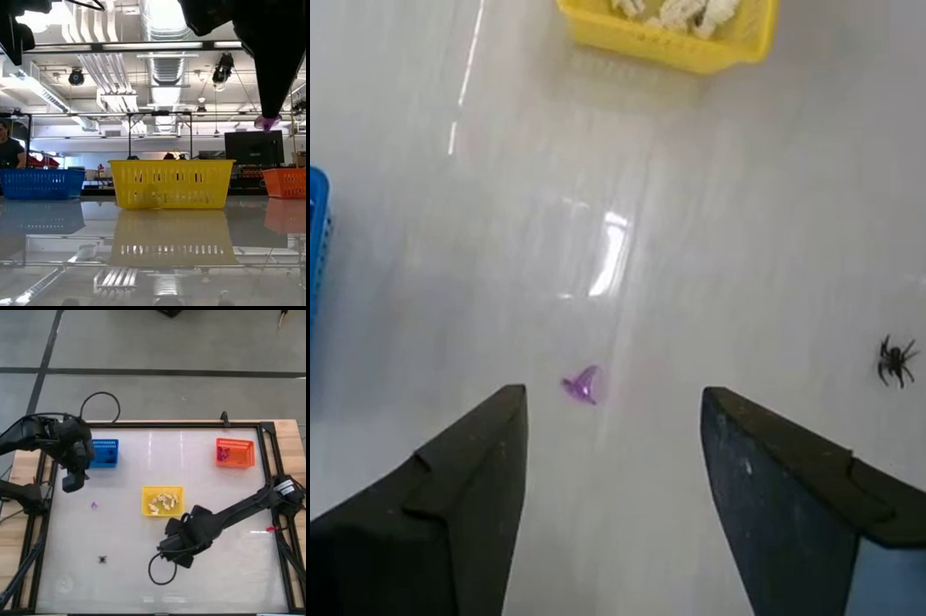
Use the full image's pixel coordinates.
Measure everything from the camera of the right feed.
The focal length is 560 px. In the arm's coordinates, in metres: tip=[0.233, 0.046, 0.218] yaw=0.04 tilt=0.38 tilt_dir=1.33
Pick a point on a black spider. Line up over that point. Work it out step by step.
Black spider: pixel (895, 358)
Going straight down, the gripper lands at: (544, 353)
Gap right in the picture ≈ 0.231 m
Gap up in the picture ≈ -0.006 m
Picture right, in the arm's axes = (cos(yaw), sin(yaw)) = (cos(0.04), sin(0.04)) = (0.999, 0.040)
Picture up, in the arm's axes = (-sin(yaw), cos(yaw)) = (-0.040, 0.999)
Move = gap right × picture right + gap up × picture up = 0.231 × (0.999, 0.040) + (-0.006) × (-0.040, 0.999) = (0.231, 0.003) m
Target = tip + move = (0.233, 0.046) + (0.231, 0.003) = (0.464, 0.049) m
Distance to move = √(0.231² + 0.003²) = 0.231 m
Lined up before moving (within 0.02 m)? 0.231 ≥ 0.02, so no
